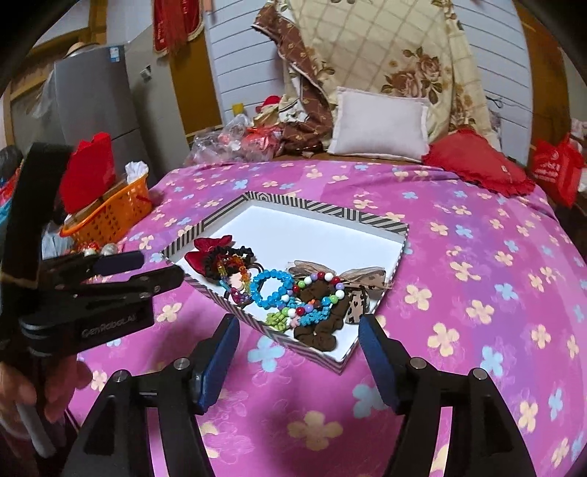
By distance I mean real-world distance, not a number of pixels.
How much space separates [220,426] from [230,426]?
0.011m

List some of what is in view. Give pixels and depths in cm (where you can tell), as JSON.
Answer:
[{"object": "red bow", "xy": [206, 250]}, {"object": "blue bead bracelet", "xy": [273, 289]}, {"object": "brown scrunchie", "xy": [319, 293], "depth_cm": 24.4}, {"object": "orange basket", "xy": [109, 212], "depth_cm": 44.8}, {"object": "striped-rim box", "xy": [323, 211], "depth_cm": 37.8}]

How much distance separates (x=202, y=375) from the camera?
0.066m

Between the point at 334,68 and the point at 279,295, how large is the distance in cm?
104.7

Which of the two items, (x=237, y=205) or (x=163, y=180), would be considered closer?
(x=237, y=205)

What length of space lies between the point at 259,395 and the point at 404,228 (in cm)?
28.7

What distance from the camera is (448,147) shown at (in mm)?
588

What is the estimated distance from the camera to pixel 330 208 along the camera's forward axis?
1.201 feet

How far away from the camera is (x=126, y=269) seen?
6.76 inches

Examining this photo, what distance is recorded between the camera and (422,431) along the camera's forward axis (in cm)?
4.2

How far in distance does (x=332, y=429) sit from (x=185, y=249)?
357mm

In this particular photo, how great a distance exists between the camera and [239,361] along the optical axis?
218 millimetres

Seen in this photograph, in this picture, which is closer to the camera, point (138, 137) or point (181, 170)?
point (181, 170)

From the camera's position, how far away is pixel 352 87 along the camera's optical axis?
79.5 cm

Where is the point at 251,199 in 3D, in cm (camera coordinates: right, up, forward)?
(-9.5, 13.3, 46.7)

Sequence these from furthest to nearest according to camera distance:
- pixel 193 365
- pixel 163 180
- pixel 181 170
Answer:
pixel 181 170
pixel 163 180
pixel 193 365

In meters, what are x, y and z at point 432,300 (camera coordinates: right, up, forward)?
(0.169, -0.049, 0.239)

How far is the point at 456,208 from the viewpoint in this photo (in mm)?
386
